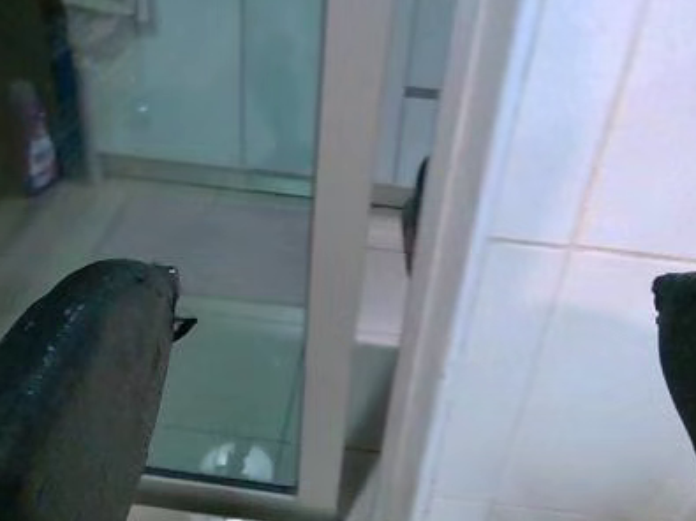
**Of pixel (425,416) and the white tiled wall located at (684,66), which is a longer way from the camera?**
Pixel (425,416).

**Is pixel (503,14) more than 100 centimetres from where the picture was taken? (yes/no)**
No.

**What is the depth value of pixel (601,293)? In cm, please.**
~50.9 centimetres.

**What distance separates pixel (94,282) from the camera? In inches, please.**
~3.3 inches.

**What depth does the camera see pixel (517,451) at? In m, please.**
~0.625 metres.

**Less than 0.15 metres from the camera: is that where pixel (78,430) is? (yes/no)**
Yes.

